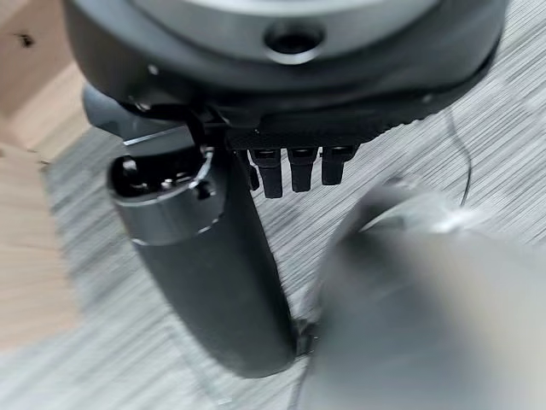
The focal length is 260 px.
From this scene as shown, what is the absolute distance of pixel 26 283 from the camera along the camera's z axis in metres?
0.48

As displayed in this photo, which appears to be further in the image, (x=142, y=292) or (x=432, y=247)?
(x=142, y=292)

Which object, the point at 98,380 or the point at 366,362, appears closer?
the point at 366,362

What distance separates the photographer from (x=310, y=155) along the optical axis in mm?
103

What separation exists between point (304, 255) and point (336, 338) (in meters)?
0.45

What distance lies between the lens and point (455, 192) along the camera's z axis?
52.0 centimetres

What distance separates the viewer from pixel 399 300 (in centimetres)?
12.0

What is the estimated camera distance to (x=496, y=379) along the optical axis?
8.8 cm

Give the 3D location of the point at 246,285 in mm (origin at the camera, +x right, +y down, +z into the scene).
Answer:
(-8, 21, 75)

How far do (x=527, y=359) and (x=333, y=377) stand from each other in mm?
71

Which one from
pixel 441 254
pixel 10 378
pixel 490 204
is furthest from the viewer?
pixel 10 378

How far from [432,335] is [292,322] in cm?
5.7

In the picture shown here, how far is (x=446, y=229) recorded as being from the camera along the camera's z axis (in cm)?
15.7

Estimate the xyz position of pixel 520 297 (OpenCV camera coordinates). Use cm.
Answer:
(11.0, 3.7, 11.2)

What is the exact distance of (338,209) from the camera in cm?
55.9

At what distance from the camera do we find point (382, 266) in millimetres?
140

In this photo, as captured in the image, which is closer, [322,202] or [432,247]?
[432,247]

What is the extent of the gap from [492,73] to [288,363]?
0.71 meters

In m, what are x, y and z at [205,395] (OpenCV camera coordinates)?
(-0.145, 0.395, 0.561)

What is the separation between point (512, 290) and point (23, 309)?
0.67 meters

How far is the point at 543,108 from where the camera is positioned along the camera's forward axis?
0.51 metres

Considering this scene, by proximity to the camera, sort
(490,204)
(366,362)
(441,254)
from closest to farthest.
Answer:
(366,362) < (441,254) < (490,204)

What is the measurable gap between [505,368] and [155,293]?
24.69 inches
